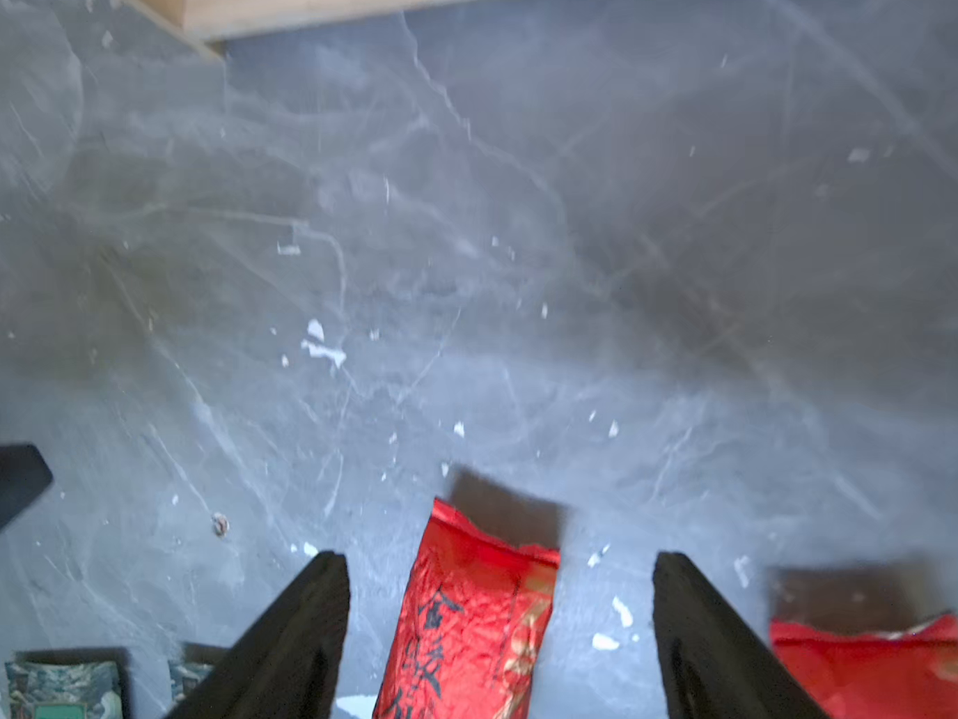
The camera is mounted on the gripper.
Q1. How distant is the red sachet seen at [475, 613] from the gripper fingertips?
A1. 97mm

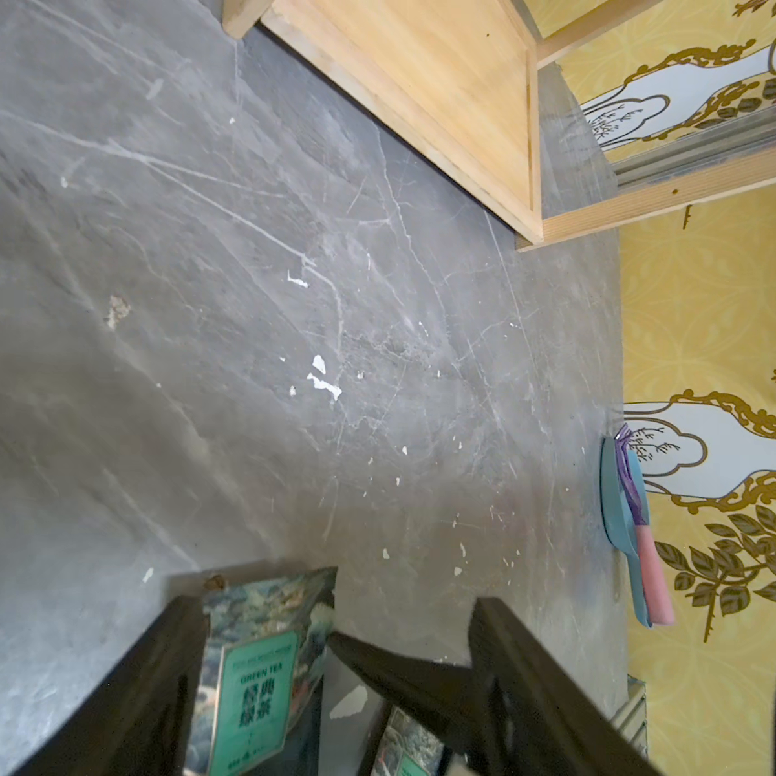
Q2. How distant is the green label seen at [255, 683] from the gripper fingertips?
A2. 110mm

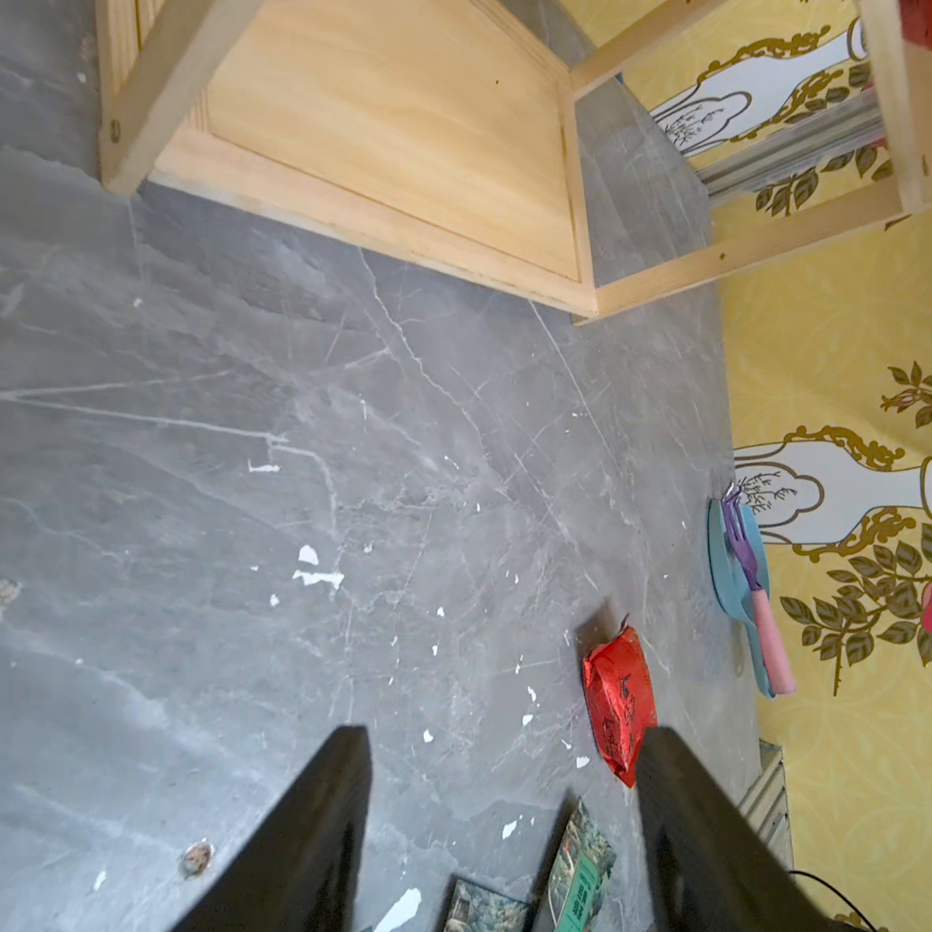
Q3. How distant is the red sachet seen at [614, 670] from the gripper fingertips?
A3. 292mm

